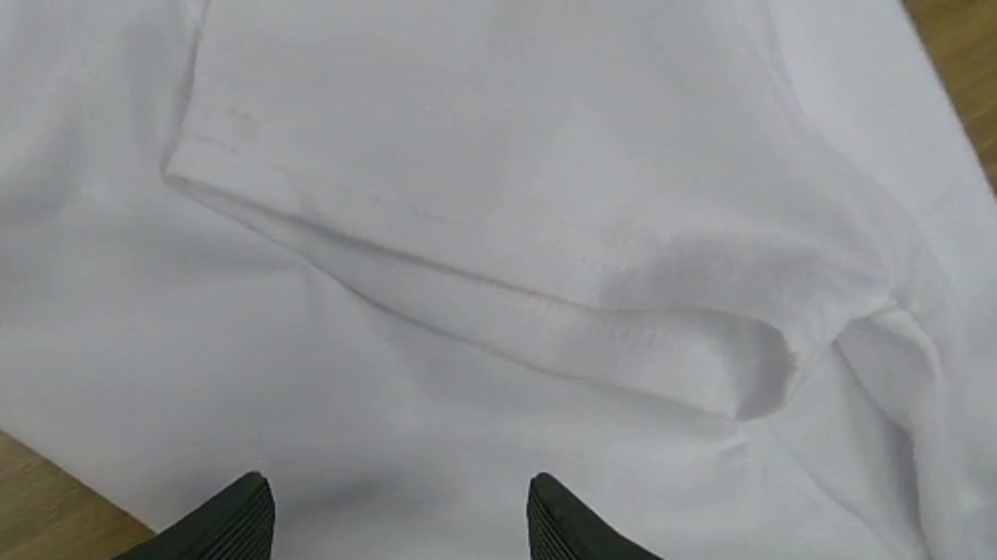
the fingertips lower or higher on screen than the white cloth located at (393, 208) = lower
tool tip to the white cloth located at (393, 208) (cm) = 7.0
